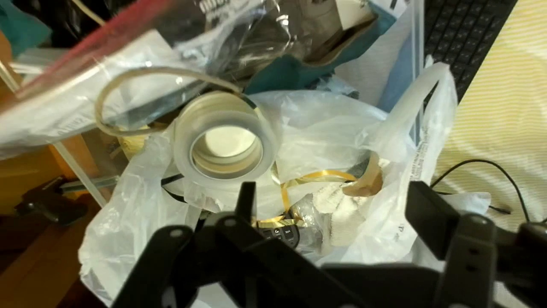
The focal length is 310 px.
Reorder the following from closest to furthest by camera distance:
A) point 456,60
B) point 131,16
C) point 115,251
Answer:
point 131,16 < point 115,251 < point 456,60

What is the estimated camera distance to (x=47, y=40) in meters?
0.27

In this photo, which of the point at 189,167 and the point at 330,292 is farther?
the point at 189,167

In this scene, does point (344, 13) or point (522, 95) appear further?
point (522, 95)

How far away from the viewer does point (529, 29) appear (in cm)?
51.4

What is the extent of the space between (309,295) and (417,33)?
27.6cm

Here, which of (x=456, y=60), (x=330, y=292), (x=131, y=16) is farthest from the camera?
(x=456, y=60)

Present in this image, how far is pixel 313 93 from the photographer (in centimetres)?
29.3

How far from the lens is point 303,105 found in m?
0.29

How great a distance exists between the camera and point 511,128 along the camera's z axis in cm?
60.2

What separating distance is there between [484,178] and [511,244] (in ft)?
2.12

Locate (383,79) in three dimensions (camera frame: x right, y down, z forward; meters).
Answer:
(0.189, -0.136, 0.552)

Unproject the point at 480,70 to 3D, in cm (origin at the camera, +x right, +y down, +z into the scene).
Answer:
(36.1, -15.1, 55.3)

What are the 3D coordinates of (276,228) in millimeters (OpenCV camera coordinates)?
(1, 97, 423)

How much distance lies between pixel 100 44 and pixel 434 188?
0.68 m

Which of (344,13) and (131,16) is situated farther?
(344,13)

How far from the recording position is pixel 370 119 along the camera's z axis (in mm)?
281

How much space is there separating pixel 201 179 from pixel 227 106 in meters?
0.07

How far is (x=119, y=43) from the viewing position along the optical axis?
0.16m

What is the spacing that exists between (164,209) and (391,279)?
0.21 meters

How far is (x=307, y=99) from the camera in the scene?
0.29 meters

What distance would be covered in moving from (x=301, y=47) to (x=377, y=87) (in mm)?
302

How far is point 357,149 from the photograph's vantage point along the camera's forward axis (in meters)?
0.27
